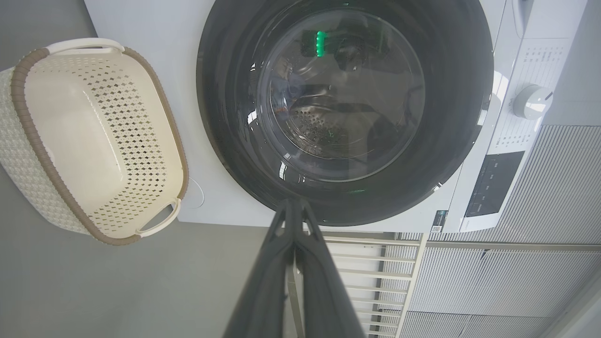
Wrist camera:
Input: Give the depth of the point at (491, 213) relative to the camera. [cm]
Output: 46.9 cm
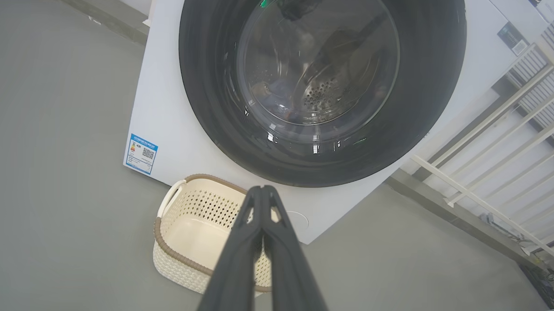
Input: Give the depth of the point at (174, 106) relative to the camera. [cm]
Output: 46.2 cm
